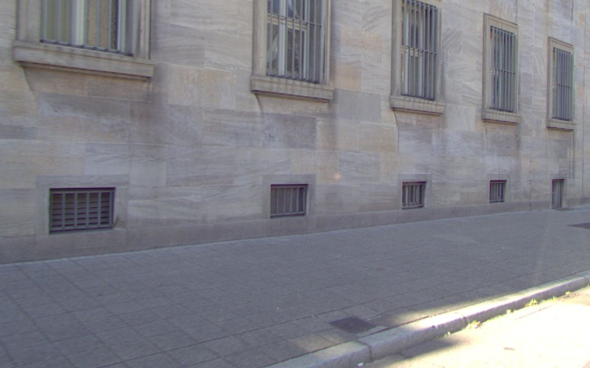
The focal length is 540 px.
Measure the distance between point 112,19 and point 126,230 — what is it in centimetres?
272

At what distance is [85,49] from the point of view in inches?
258

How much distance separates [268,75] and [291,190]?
6.34ft

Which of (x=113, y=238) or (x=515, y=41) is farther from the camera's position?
(x=515, y=41)

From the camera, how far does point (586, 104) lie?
16360 mm

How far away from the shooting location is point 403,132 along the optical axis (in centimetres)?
1078

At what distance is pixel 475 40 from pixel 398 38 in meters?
2.84

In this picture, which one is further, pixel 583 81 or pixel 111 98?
pixel 583 81

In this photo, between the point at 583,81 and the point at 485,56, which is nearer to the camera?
the point at 485,56

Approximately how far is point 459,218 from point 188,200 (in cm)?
638

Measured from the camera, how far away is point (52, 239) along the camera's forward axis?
655 cm

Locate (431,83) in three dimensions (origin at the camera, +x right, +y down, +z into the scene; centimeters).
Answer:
(290, -208, 1147)

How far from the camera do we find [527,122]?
1405cm

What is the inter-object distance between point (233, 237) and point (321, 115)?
8.55 feet

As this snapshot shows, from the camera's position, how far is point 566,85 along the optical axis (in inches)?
614

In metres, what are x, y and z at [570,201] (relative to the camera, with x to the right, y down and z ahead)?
(8.00, 0.48, 15.75)

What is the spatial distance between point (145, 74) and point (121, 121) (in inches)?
27.2

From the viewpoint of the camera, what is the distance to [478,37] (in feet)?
40.7

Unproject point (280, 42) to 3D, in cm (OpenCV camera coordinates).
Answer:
(-23, -217, 850)

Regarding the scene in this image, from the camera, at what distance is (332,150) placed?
953 centimetres

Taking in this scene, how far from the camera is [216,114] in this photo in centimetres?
793

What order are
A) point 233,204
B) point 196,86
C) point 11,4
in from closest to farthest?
point 11,4 → point 196,86 → point 233,204

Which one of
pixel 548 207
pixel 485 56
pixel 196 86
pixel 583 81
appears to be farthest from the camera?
pixel 583 81
